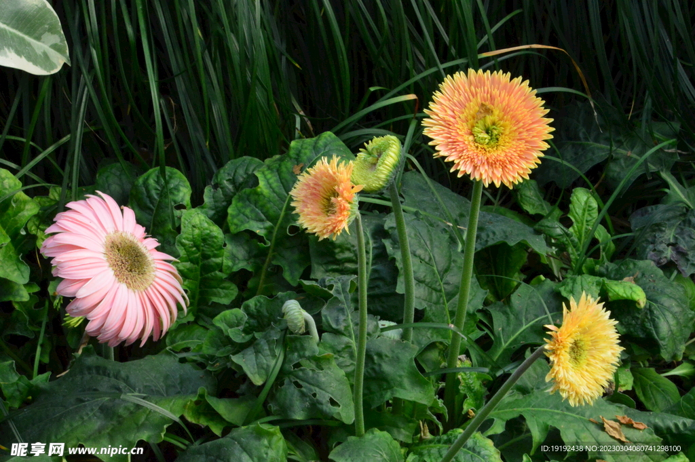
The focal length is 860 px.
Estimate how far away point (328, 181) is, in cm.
46.5
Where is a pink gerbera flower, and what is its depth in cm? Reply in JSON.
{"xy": [113, 271], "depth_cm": 54.1}
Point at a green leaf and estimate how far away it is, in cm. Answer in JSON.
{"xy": [577, 424], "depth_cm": 56.7}
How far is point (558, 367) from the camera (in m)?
0.42
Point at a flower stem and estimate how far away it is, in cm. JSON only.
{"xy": [463, 305], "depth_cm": 53.4}
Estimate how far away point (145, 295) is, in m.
0.55
